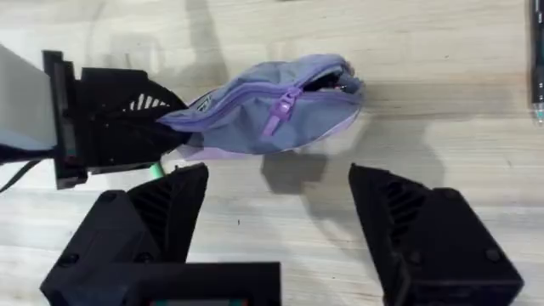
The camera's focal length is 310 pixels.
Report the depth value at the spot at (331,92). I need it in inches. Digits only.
10.8
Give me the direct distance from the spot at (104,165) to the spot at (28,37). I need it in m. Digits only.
0.326
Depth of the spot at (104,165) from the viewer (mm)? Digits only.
253
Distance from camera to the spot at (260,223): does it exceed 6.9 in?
Yes.
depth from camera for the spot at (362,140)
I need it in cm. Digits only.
34.2
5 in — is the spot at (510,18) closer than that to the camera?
No.
